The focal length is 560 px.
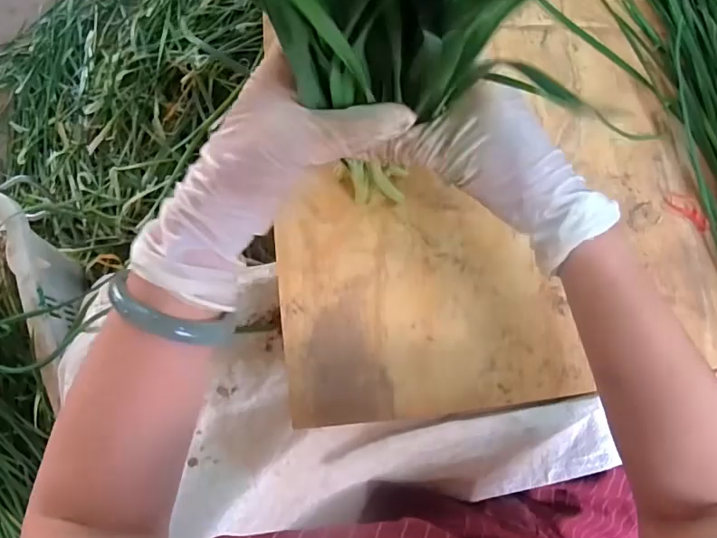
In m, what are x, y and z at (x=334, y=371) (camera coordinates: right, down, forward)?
(-0.016, 0.069, 0.373)

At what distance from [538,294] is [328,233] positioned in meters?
0.156

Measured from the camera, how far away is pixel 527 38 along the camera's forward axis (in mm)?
435

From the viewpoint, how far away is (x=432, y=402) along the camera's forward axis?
367 mm

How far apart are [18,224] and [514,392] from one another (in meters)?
0.534

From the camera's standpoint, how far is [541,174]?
0.823ft

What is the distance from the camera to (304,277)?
0.387 metres

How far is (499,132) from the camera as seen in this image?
0.253m

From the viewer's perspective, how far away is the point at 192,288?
0.823 ft

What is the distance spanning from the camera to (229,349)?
450 mm

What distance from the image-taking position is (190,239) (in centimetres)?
24.7

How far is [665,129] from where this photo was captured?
16.41 inches

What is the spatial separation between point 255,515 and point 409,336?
0.557 ft

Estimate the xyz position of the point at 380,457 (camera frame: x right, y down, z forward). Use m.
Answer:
(0.014, 0.120, 0.342)

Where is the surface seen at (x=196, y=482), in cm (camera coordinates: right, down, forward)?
(-12.4, 16.1, 38.8)
